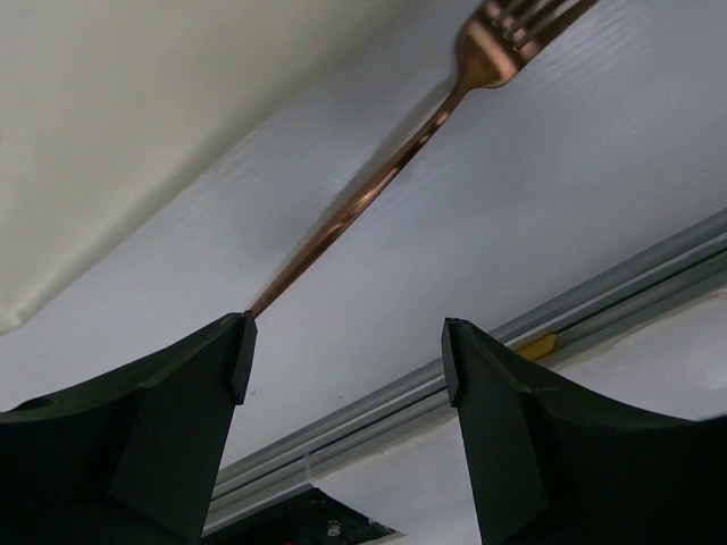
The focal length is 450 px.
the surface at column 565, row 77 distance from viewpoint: 16.4 centimetres.
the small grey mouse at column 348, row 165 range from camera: Not in the image.
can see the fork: Yes.
